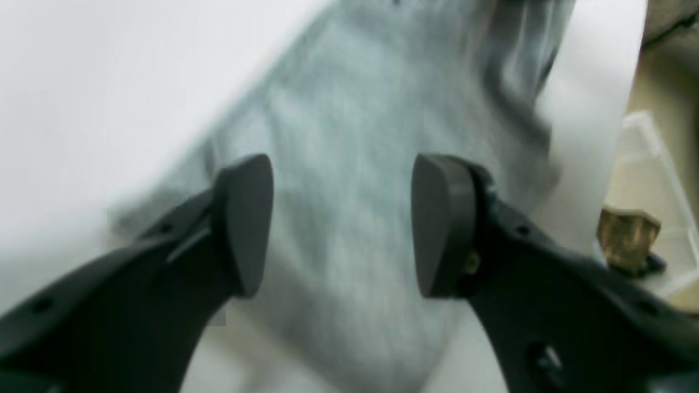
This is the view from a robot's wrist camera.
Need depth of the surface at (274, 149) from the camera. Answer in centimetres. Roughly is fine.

18 cm

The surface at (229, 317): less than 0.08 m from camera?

no

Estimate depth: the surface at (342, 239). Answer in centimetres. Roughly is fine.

19 cm

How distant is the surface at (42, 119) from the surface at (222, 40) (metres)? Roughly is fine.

0.10 m

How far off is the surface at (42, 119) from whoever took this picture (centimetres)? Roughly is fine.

16 cm

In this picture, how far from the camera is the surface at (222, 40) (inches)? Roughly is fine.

7 in

